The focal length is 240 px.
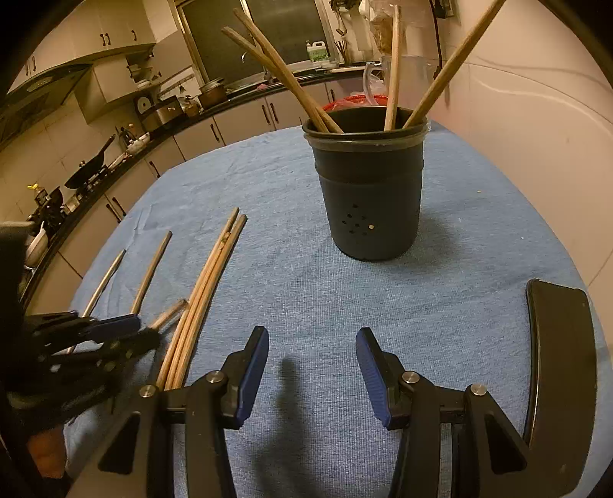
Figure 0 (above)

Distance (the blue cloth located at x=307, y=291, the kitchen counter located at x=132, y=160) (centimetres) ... 140.2
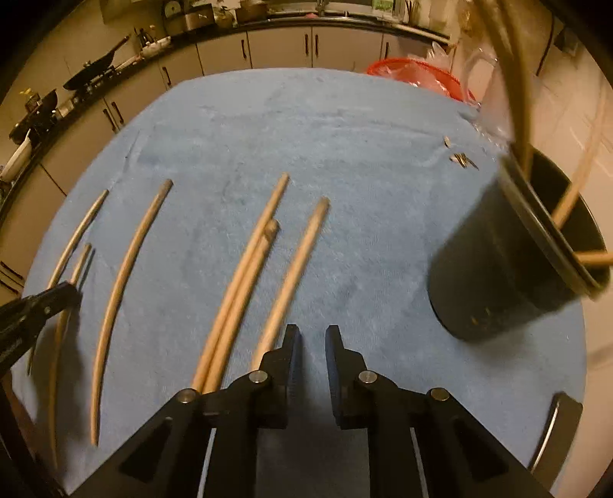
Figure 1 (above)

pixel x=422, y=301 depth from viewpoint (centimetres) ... 13.2
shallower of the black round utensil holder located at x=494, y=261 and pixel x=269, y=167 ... black round utensil holder located at x=494, y=261
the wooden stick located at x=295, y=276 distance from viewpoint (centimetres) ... 13.8
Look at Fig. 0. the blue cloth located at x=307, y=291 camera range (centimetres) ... 16.8
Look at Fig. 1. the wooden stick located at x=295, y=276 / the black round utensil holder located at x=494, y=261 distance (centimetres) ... 10.6
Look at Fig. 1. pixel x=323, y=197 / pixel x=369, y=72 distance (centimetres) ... 58.8
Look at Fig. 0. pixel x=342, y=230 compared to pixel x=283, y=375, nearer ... pixel x=283, y=375
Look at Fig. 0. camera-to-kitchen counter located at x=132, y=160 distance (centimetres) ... 93.1
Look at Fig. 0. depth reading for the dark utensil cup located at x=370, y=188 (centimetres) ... 12.6
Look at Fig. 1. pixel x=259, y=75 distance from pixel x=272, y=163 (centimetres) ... 28.4
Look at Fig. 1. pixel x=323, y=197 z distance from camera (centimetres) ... 16.6
